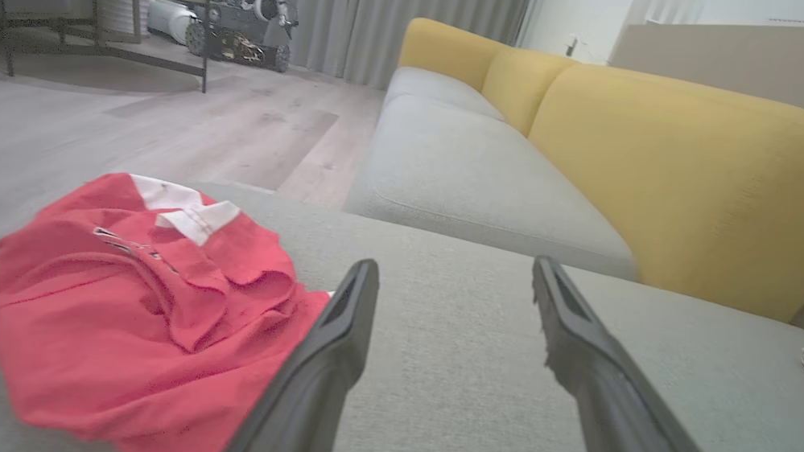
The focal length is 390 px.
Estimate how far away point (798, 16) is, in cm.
118.5
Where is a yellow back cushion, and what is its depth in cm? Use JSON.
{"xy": [730, 181], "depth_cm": 66.1}
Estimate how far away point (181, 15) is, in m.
2.655
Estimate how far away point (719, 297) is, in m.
0.716
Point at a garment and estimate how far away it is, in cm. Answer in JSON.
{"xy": [154, 308], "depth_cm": 22.8}
